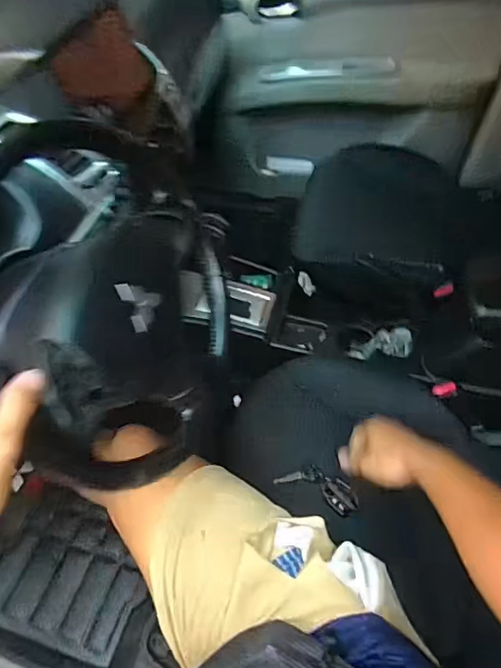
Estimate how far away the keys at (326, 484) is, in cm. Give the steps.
Opposite edges: (283, 475), (356, 510)
Physical size: about 12.4 cm
Size in the image = sqrt((356 - 283)^2 + (510 - 475)^2) = 81 px
Focal length: about 500 px
Depth = focal length * physical size / size in the image = 500 * 12.4 / 81 = 76.5 cm
